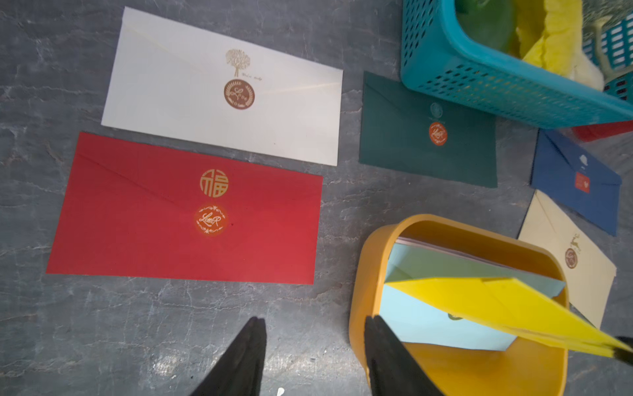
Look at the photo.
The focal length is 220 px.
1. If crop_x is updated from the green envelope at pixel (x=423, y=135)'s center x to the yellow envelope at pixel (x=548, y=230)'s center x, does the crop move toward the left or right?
Right.
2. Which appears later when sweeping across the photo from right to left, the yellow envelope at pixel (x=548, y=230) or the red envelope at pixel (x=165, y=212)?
The red envelope.
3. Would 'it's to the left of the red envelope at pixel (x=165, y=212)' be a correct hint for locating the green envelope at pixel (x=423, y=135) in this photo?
No.
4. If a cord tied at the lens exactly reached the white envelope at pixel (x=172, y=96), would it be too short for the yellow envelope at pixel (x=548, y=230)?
Yes.
